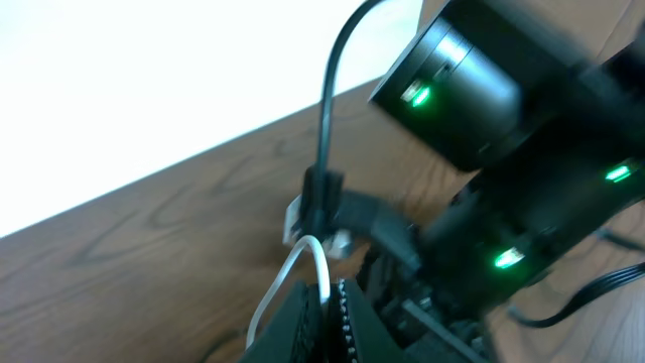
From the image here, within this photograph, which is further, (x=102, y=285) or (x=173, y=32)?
(x=173, y=32)

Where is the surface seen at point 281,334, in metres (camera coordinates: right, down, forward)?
(-0.009, 0.030, 0.064)

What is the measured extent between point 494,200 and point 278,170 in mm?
439

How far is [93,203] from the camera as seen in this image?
0.480 meters

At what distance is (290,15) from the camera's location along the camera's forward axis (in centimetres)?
57.7

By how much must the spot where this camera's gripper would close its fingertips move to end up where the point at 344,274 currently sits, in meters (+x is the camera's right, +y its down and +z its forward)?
(0.025, 0.085, 0.326)

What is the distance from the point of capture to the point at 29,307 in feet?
1.182

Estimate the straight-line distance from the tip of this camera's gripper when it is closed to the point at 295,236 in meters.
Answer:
0.091

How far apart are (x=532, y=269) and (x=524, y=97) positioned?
8.0 centimetres

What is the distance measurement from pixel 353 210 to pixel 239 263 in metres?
0.285

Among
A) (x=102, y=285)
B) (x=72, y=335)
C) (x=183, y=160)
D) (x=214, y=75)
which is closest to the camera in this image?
(x=72, y=335)

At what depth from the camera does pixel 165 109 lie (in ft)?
1.635

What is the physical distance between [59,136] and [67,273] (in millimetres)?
173

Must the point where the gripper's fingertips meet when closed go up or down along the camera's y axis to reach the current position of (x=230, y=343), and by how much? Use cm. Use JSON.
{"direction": "down", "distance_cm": 13.9}

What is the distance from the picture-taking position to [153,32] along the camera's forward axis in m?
0.434

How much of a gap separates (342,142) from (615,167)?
0.522 meters

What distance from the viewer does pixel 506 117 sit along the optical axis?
0.130 meters

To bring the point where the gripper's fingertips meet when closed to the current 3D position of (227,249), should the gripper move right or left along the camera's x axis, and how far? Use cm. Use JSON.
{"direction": "left", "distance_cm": 13.0}

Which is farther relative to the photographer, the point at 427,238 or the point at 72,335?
the point at 72,335

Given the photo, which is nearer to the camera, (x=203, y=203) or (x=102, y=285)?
(x=102, y=285)

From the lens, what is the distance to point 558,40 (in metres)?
0.117

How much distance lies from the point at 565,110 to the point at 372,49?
73.1cm

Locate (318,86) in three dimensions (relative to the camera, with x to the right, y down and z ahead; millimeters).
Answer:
(-14, -211, 724)

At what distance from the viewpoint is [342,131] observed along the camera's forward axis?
2.195ft

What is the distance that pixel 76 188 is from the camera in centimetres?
46.2

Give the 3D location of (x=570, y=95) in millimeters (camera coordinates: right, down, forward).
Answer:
(92, -33, 122)

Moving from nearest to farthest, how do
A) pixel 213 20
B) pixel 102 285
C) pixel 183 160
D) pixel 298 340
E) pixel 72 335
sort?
pixel 298 340, pixel 72 335, pixel 102 285, pixel 213 20, pixel 183 160
